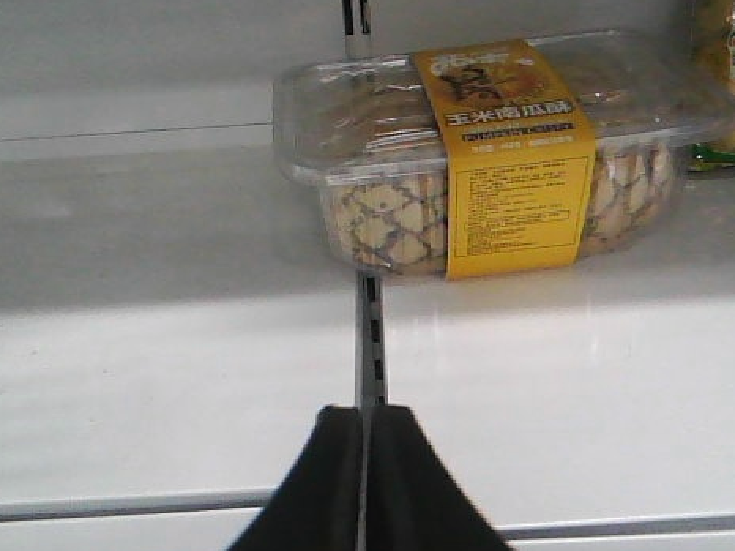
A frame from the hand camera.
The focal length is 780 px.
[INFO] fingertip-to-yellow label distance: 29.5 cm
